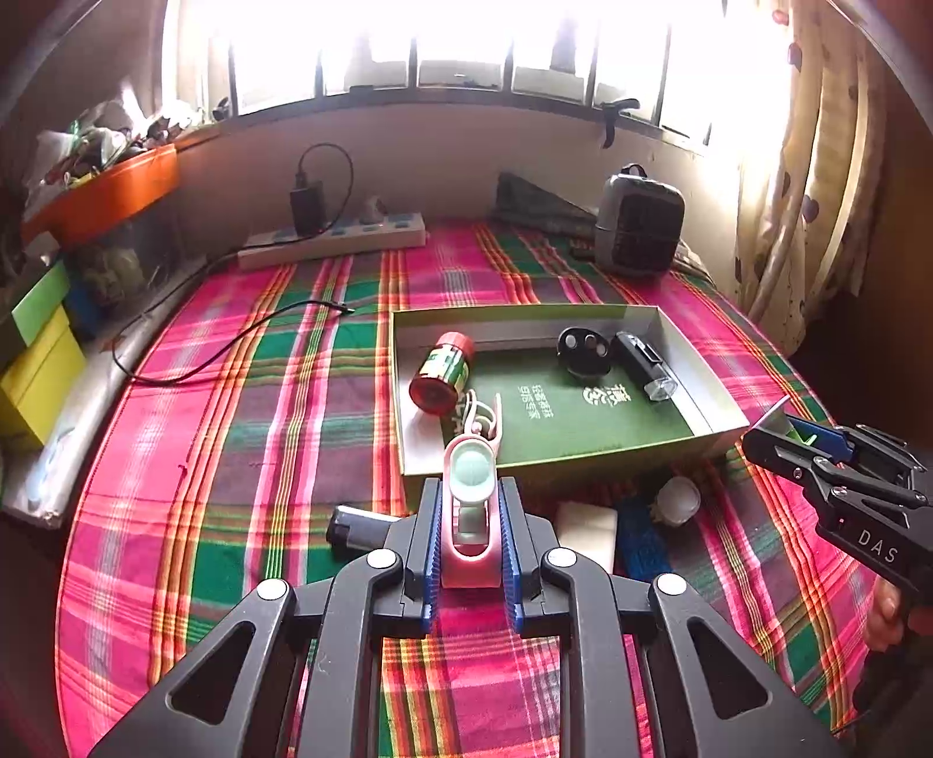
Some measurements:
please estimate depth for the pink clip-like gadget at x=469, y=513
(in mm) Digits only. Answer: 106
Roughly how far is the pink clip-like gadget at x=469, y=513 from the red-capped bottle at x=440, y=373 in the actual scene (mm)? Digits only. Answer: 123
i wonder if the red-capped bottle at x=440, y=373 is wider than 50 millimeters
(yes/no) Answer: no
